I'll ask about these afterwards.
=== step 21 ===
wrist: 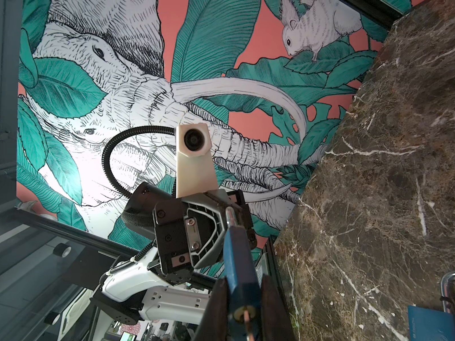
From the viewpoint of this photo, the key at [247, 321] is 7 centimeters away.
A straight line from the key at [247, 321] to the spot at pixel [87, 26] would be 77 centimeters long.
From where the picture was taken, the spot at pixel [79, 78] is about 62 centimeters away.
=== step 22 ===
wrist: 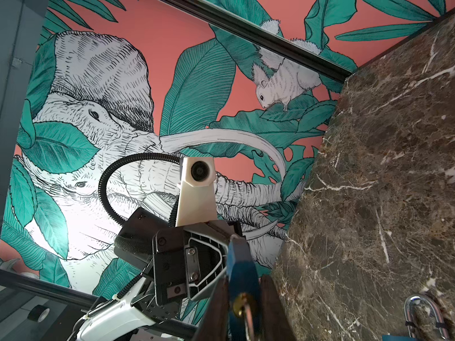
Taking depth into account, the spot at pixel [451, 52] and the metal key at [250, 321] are 45 centimeters apart.
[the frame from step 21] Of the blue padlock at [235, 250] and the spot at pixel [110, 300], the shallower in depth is the blue padlock at [235, 250].
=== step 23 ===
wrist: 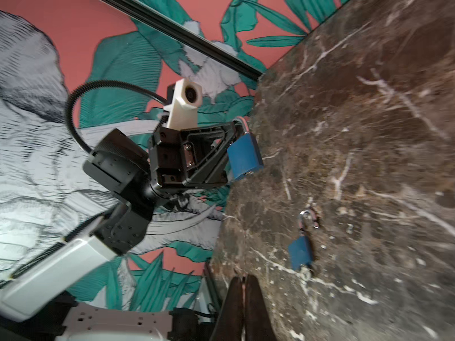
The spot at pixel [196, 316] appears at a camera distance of 46 centimeters.
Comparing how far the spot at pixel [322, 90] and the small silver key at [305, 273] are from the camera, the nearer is the small silver key at [305, 273].
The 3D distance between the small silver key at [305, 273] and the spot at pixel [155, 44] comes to 78 centimeters.
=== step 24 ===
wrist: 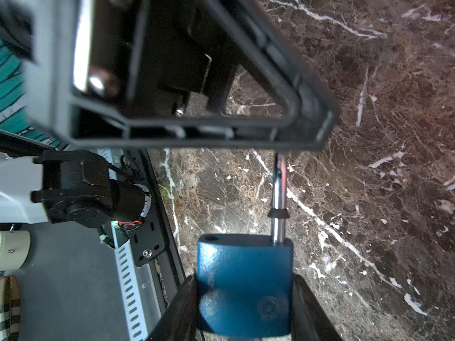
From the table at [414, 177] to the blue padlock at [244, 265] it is 24 centimeters.
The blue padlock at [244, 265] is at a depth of 8 centimeters.
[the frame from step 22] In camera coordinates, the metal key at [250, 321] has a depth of 6 centimeters.
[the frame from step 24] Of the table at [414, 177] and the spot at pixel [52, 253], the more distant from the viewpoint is the spot at pixel [52, 253].
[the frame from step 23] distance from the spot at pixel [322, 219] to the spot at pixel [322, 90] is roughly 24 centimeters
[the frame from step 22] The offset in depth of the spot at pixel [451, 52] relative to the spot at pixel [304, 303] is -14 centimeters.
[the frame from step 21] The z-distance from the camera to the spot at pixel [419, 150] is 28 centimeters.
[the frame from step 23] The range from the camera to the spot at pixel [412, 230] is 18 centimeters.
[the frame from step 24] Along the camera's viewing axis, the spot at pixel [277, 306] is 8 centimeters out.
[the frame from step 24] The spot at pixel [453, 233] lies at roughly 18 centimeters from the camera.
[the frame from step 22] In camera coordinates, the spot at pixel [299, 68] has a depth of 64 centimeters.
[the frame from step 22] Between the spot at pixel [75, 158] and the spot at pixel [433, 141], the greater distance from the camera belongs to the spot at pixel [75, 158].
